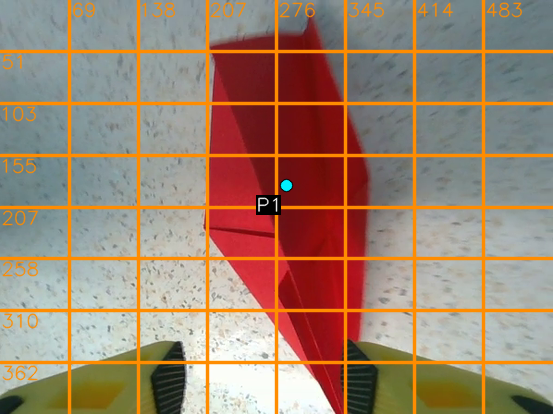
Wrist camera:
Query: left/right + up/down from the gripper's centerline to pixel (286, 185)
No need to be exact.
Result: right 1 centimeter and up 2 centimeters
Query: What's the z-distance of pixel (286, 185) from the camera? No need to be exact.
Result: roughly 15 centimeters
